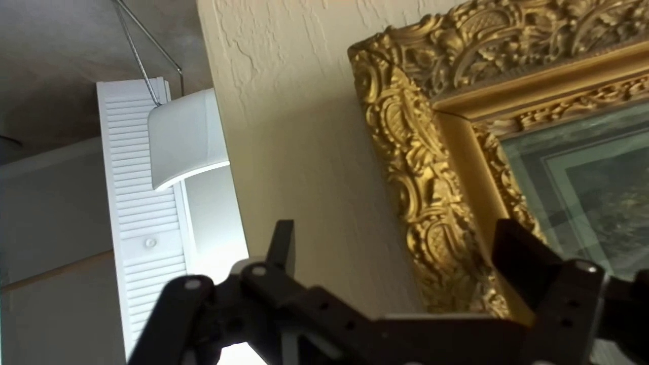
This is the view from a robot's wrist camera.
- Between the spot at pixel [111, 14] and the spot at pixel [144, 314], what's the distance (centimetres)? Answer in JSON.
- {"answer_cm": 124.0}
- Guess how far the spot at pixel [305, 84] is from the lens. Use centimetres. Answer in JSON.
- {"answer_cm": 24.5}
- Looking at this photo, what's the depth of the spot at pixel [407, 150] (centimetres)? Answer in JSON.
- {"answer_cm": 16.9}
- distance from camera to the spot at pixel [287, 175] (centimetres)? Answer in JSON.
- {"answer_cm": 23.2}
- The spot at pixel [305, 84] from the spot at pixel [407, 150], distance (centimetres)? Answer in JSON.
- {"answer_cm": 10.4}
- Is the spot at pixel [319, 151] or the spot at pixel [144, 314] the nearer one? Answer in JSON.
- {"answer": "spot at pixel [319, 151]"}
